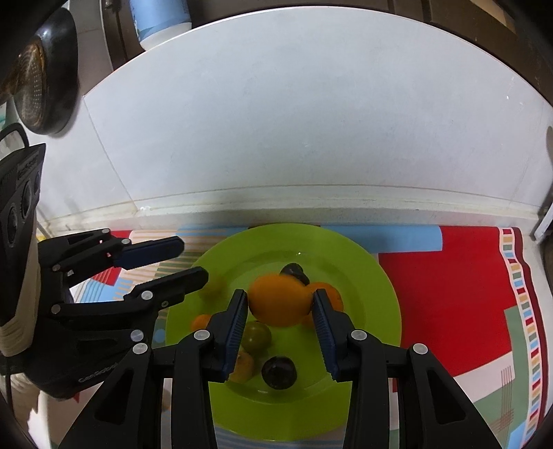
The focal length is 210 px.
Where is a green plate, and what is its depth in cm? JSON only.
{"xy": [314, 405], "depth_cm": 12.5}
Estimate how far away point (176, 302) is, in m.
0.116
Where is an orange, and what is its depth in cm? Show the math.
Position in the image: (279, 299)
Edges: (247, 297), (311, 302)
Span in the image = √((311 - 247)² + (302 - 297)²) = 64 px
Physical span ≈ 3.4 cm
Distance = focal length · physical span / span in the image = 210 · 3.4 / 64 = 11.2 cm
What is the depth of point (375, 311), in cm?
16.7
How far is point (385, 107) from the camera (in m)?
0.147
